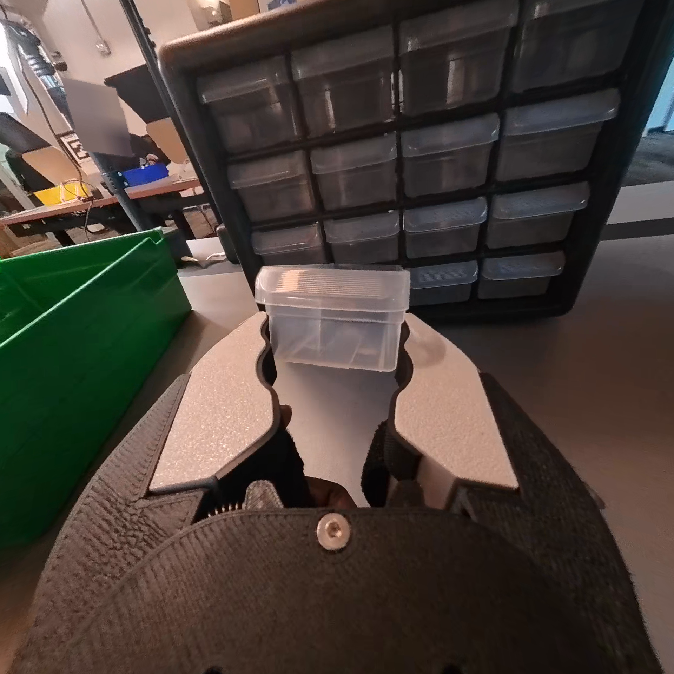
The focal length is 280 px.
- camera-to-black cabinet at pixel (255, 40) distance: 0.151 m
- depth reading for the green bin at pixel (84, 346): 0.207 m
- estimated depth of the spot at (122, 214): 2.006 m
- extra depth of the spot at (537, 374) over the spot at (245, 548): 0.154 m
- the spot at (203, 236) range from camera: 2.584 m
